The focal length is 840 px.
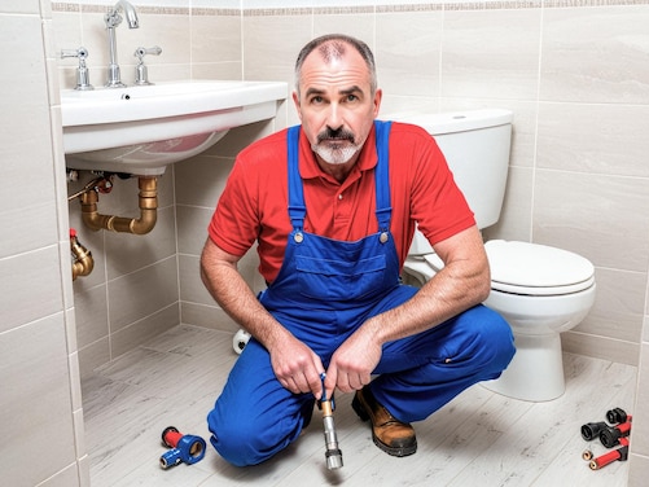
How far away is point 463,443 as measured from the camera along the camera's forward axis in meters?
2.03

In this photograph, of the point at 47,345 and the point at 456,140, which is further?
the point at 456,140

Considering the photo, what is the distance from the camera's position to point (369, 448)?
6.61 feet

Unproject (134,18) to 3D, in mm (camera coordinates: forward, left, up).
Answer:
(2226, 498, 589)

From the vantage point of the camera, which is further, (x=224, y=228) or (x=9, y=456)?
(x=224, y=228)

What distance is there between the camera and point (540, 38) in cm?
237

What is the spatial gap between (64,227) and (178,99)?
0.63m

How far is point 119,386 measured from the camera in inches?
93.7

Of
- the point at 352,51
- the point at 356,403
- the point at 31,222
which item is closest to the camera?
the point at 31,222

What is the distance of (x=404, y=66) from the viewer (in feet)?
8.47

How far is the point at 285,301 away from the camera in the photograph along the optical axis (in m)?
1.99

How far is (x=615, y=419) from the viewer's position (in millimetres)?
2089

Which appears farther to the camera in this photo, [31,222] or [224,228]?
[224,228]

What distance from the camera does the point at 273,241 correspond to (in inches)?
76.1

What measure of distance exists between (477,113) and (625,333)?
2.59ft

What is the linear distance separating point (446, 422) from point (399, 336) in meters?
0.45

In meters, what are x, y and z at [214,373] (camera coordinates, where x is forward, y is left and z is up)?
(2.46, 0.32, -0.38)

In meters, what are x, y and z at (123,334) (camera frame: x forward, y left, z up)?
(2.60, 0.61, -0.28)

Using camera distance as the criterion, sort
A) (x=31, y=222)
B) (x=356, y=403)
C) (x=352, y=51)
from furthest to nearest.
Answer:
(x=356, y=403) > (x=352, y=51) > (x=31, y=222)

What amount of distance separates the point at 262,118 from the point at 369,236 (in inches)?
31.3

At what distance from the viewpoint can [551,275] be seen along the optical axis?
214 cm

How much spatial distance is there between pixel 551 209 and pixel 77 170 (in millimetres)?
1361

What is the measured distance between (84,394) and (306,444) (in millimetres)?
683
